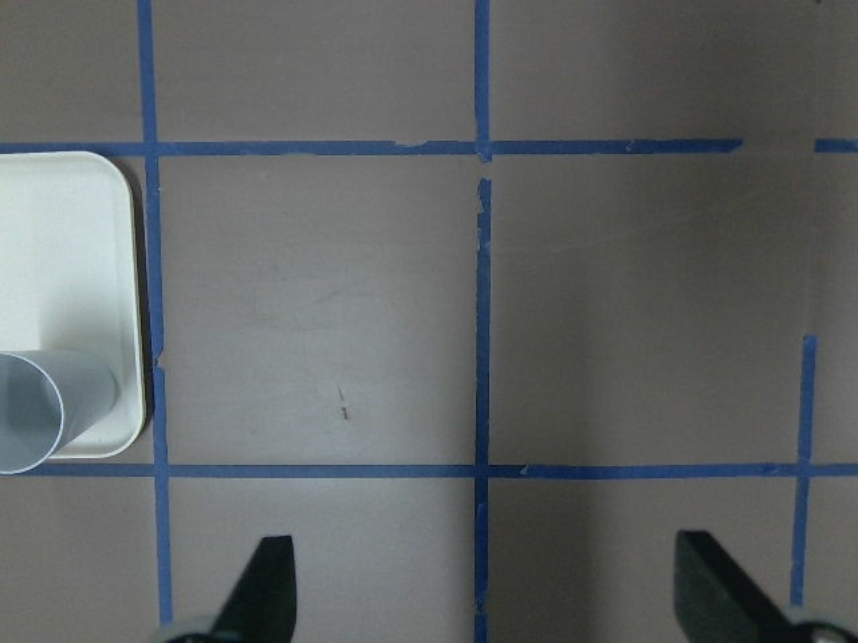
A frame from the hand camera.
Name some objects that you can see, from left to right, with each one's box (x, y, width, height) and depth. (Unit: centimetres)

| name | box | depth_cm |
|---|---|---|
| gray plastic cup | [0, 350, 117, 124] | 45.7 |
| white plastic tray | [0, 151, 146, 308] | 45.6 |

